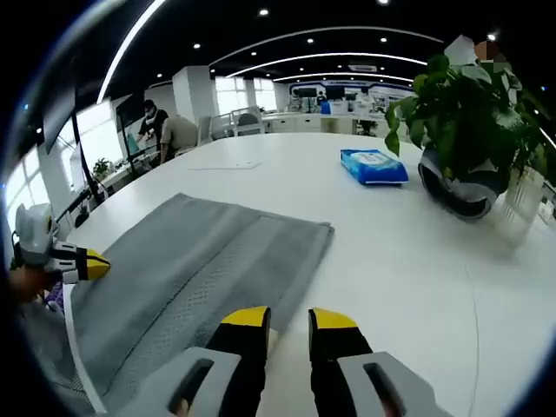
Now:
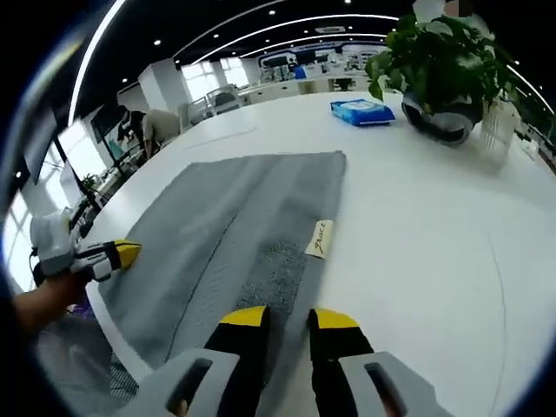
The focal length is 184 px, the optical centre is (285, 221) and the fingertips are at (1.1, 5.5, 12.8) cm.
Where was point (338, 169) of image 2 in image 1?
[320, 245]
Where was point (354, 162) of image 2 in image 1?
[344, 231]
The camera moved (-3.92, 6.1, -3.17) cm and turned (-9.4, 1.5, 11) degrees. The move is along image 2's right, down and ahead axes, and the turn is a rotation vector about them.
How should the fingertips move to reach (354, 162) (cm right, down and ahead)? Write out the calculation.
In image 1: (344, 231)
Lens distortion: too large to triangulate
Estimated depth ~ 24.7 cm
Right of the camera ~ 10.1 cm
Down from the camera ~ -8.6 cm
From the fingertips = (right, down, depth) - fingertips = (10.1, -8.6, 24.7) - (1.1, 5.5, 12.8) = (9.0, -14.1, 11.9) cm
If I closed now, would that point be between the fingertips? no
